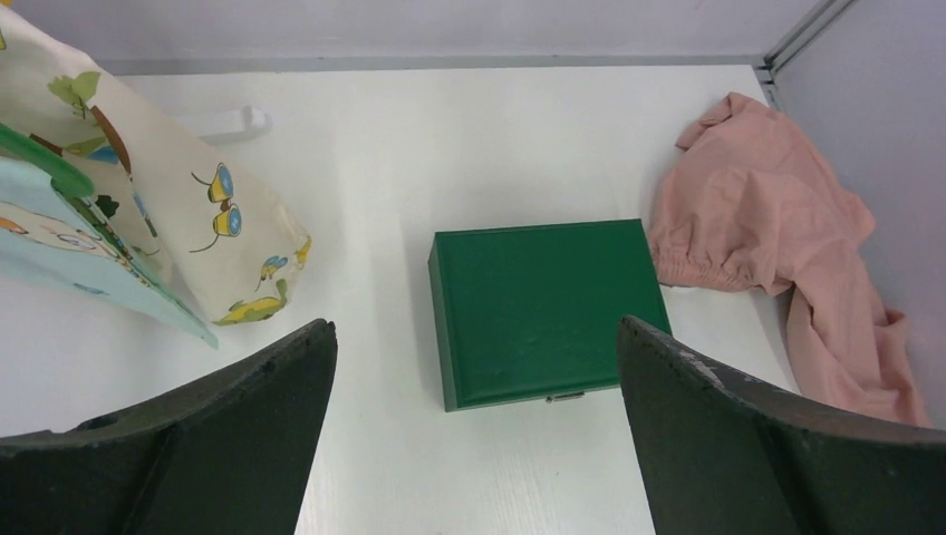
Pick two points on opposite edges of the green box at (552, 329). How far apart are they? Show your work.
Real size ~ 16.7 cm
Endpoints: (541, 227), (560, 394)
Size in the image = sqrt((560 - 541)**2 + (394 - 227)**2) = 168 px
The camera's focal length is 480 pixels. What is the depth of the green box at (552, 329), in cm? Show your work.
Distance = focal length * real size / size in the image = 480 * 16.7 / 168 = 47.7 cm
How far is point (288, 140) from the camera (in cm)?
57.3
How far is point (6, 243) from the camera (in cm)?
29.9
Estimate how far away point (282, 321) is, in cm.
50.5
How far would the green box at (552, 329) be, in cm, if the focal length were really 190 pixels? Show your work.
Distance = focal length * real size / size in the image = 190 * 16.7 / 168 = 18.9 cm
